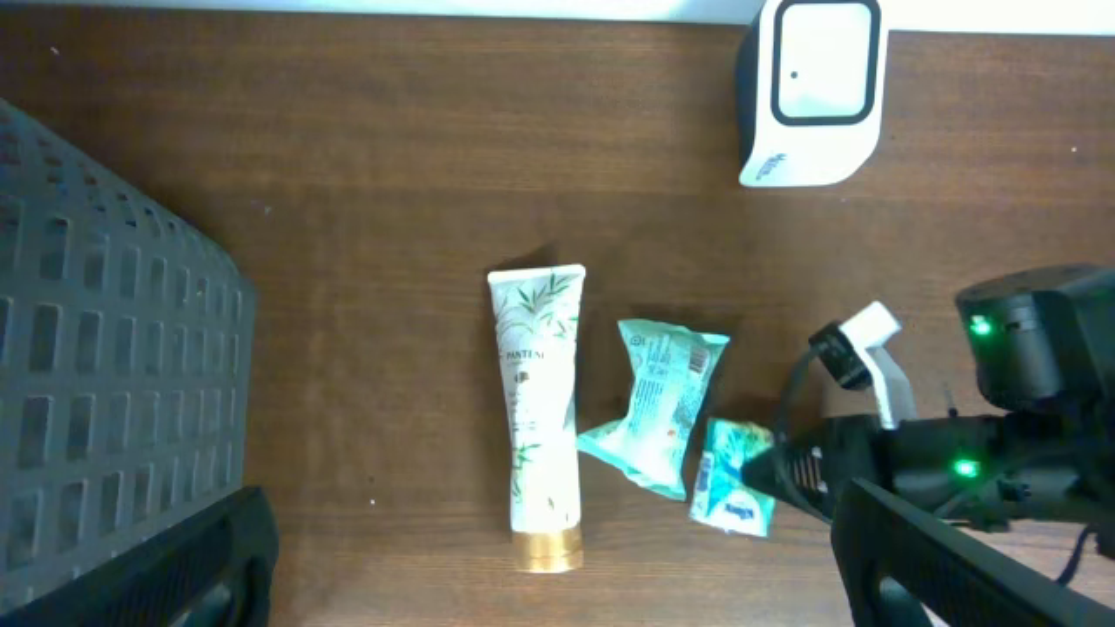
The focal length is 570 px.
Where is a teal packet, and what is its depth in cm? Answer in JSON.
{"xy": [636, 443], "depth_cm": 38.2}
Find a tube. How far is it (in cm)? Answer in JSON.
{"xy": [535, 295], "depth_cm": 41.2}
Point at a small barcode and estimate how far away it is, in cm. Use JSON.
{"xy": [699, 356], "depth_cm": 39.9}
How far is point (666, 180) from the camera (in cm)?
45.5
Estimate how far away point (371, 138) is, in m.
0.455
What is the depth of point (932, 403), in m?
0.437
